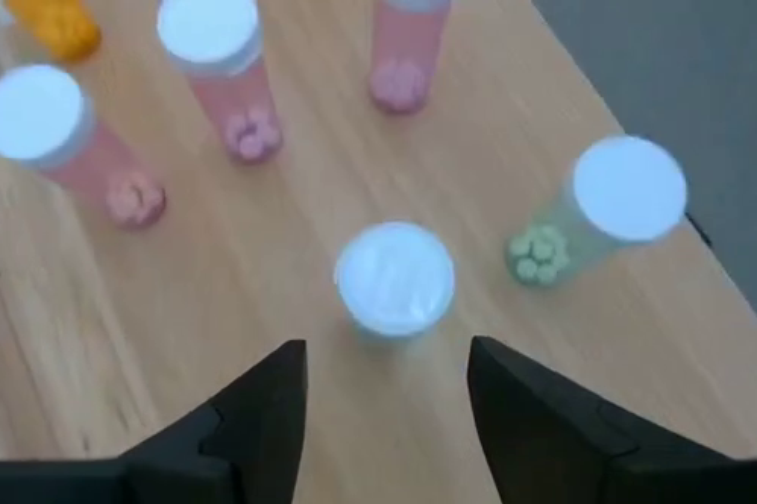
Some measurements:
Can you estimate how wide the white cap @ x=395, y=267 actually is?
about 26 mm
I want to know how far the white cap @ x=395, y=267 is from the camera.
about 110 mm
